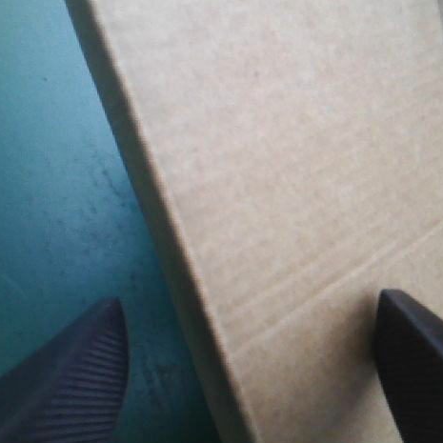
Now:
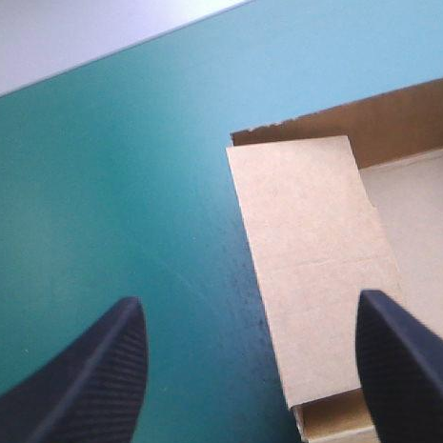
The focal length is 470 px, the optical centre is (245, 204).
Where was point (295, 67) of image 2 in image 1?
out of view
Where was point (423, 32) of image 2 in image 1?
out of view
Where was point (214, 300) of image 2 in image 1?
[19, 269]
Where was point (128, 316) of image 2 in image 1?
on the gripper
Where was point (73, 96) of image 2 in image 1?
out of view
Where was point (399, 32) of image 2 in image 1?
out of view
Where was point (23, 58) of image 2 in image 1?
out of view
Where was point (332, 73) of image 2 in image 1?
out of view
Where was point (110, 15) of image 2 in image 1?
out of view
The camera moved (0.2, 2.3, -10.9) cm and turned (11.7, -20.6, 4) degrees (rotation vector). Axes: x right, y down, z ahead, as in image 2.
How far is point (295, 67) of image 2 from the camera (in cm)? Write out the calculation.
In image 1: out of view, so can't triangulate
Depth ≈ 47.3 cm
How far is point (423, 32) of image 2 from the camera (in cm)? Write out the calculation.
In image 1: out of view, so can't triangulate
Depth ≈ 46.0 cm
